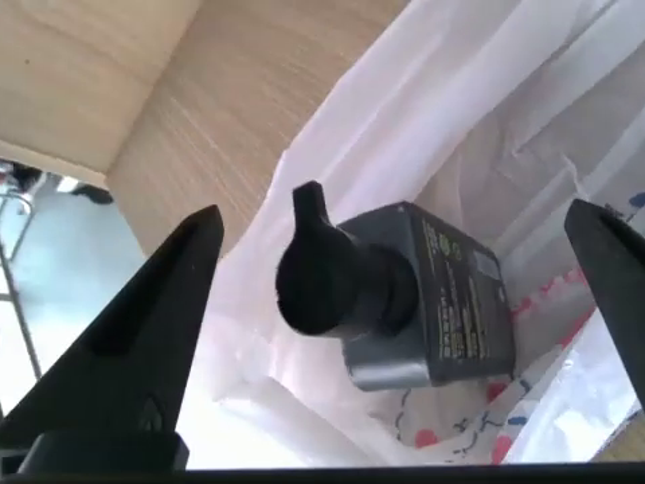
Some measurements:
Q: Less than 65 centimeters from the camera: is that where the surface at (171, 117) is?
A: Yes
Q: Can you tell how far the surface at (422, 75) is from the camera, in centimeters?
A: 23.5 centimeters
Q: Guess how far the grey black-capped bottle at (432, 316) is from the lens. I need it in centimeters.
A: 14.0 centimeters
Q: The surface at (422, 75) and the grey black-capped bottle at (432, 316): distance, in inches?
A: 5.9 inches
